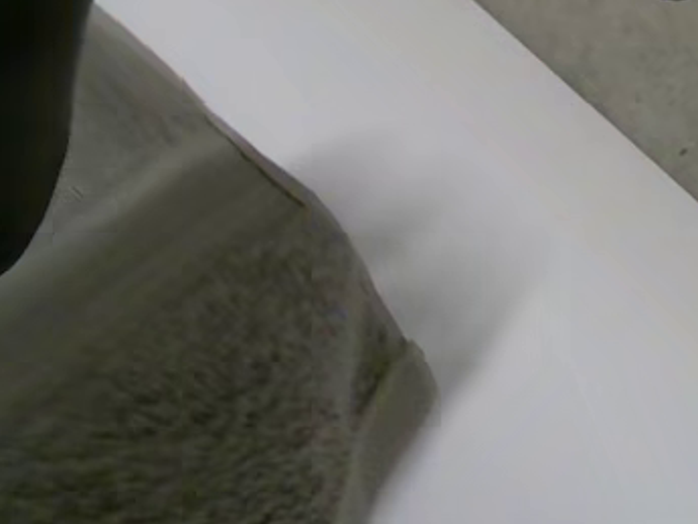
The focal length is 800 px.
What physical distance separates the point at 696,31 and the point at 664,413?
273 mm

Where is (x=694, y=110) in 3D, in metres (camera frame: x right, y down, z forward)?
(0.225, -0.098, 0.493)

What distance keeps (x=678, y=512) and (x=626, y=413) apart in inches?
1.59

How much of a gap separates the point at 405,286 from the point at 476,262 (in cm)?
4.8

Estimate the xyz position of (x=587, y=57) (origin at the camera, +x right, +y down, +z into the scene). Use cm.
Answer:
(16.0, -13.6, 51.1)

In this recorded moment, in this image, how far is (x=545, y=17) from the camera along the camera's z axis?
0.514 meters

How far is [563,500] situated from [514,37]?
358mm

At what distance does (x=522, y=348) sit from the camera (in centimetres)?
29.8

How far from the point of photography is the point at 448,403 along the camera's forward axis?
0.257 metres

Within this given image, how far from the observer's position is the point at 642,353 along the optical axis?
13.53 inches

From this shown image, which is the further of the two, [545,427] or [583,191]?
[583,191]

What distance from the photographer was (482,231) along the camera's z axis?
1.118 ft

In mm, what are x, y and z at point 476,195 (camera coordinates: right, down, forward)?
(59, -31, 361)

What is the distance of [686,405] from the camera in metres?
0.333

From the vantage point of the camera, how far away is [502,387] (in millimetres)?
277

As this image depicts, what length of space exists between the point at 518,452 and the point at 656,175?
0.305 metres

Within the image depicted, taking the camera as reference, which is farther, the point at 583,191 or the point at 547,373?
the point at 583,191

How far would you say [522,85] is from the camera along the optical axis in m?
0.478

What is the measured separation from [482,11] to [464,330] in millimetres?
309

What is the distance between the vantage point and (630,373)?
0.327 meters
